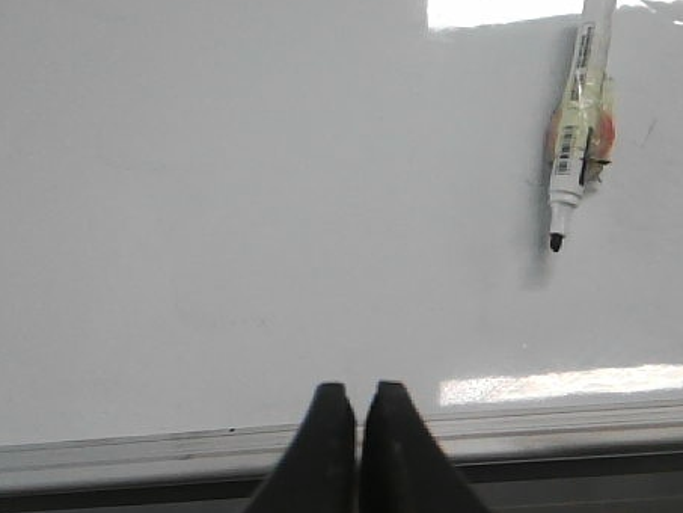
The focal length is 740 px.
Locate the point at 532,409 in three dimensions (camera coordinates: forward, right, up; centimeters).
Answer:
(32.2, 8.3, -6.6)

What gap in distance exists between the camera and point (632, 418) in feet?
1.044

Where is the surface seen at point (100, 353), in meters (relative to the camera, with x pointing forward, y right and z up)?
(0.339, -0.108, -0.043)

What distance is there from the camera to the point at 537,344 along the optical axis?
0.329 meters

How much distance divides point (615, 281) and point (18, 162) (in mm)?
287

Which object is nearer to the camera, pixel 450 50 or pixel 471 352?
pixel 471 352

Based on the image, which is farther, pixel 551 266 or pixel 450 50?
pixel 450 50

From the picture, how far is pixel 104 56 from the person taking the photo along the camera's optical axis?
1.237ft

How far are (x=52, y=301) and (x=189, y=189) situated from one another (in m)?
0.080

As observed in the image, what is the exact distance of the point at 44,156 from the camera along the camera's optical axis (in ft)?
1.197

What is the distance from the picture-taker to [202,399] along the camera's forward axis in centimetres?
33.2

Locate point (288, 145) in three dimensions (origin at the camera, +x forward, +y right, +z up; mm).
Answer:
(359, -26, 54)

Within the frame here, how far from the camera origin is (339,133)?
14.13 inches

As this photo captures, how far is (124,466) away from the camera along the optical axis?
0.326m

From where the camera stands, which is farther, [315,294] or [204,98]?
[204,98]

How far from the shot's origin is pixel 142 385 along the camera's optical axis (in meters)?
0.335

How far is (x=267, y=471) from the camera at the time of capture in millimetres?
320

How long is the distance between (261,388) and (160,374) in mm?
46

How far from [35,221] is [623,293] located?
274 mm

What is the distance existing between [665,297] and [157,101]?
257 mm

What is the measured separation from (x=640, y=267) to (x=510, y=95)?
0.101 m
